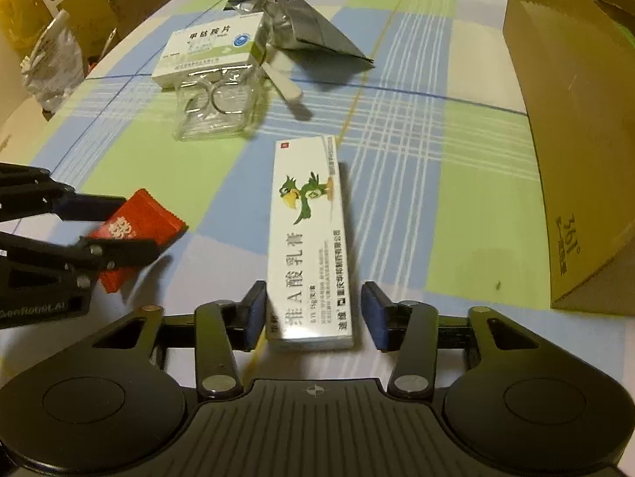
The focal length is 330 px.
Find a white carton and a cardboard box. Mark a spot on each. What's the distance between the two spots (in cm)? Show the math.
White carton: pixel (306, 262), depth: about 14.3 cm
Cardboard box: pixel (584, 173), depth: about 12.9 cm
Gap across the image: about 15.3 cm
Depth gap = 14.3 - 12.9 = 1.4 cm
Straight-line distance = sqrt(gap across the image^2 + depth gap^2) = sqrt(15.3^2 + 1.4^2) = 15.4 cm
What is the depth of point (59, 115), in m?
0.34
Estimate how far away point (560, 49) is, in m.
0.15
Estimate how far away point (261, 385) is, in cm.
5.7
